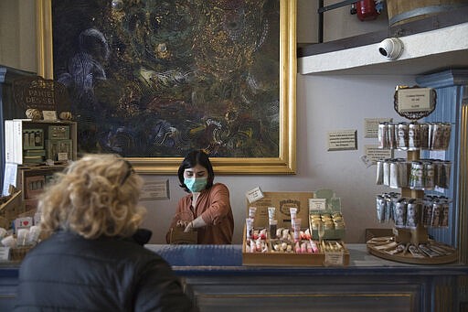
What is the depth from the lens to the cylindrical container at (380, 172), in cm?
268.2
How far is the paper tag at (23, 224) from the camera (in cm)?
263.1
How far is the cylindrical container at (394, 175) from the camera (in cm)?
259.8
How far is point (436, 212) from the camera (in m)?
2.56
